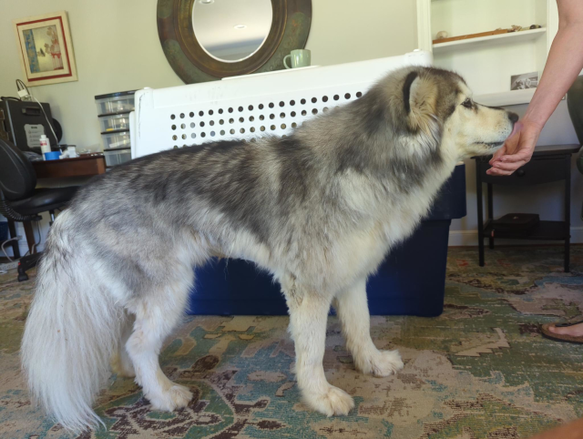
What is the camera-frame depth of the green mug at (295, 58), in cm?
252.0
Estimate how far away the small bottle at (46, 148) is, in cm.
360.2
